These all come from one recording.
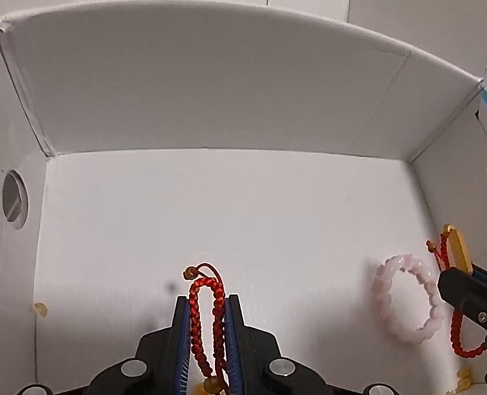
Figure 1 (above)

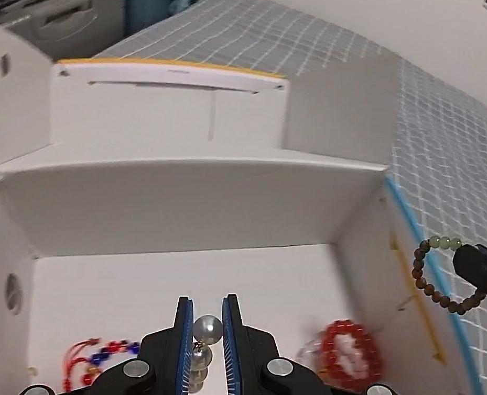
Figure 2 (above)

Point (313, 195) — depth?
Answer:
285 mm.
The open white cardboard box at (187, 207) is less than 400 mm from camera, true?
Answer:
Yes.
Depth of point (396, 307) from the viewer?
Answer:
259 mm.
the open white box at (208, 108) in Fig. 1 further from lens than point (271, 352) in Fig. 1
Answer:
Yes.
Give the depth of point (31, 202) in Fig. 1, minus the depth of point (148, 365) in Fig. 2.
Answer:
100 mm.
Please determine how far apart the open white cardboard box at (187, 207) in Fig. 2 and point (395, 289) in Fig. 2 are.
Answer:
199 mm.
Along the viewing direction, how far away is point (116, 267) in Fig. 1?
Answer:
180 mm.
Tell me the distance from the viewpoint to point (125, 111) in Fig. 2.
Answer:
399 mm.
